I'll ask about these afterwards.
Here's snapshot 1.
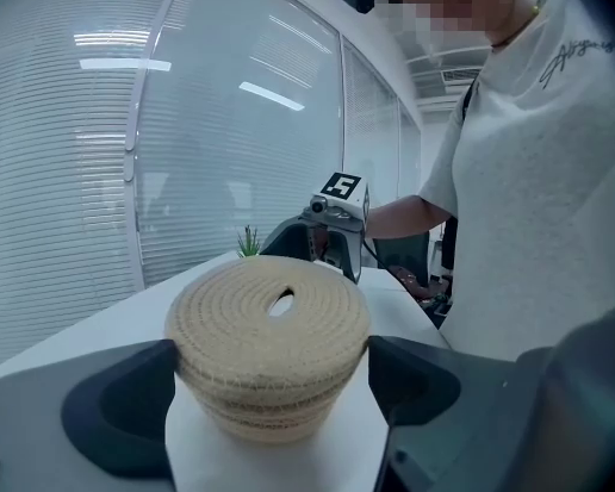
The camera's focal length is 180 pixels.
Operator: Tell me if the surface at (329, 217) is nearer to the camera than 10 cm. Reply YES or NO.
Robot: NO
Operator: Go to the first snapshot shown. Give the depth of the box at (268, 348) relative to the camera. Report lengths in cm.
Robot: 8.7 cm
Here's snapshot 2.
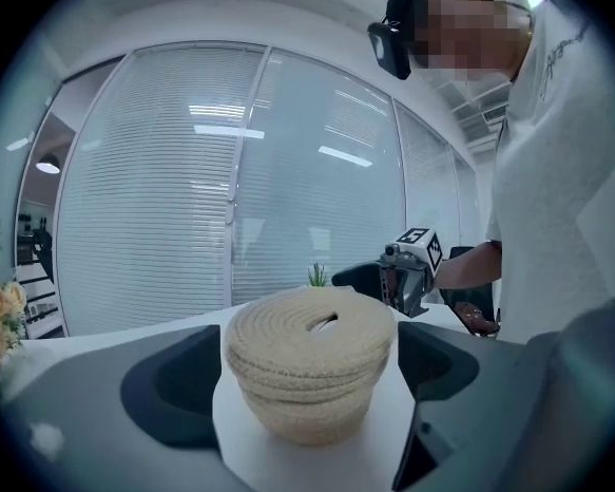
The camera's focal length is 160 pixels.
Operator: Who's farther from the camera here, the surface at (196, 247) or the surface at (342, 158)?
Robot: The surface at (342, 158)
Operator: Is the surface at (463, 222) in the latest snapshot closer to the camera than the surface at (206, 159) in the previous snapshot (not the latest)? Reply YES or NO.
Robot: NO
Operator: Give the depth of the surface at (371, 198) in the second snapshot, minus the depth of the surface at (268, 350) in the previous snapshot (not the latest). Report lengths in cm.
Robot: 81.5 cm
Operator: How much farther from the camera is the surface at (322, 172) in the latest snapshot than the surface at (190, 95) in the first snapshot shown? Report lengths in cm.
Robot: 34.5 cm
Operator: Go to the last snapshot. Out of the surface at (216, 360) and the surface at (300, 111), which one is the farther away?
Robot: The surface at (300, 111)
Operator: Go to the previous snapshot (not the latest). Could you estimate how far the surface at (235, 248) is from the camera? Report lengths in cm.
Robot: 70.1 cm
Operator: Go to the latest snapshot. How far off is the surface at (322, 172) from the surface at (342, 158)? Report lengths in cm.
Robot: 17.6 cm
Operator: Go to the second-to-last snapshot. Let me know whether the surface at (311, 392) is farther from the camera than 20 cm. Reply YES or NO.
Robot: NO
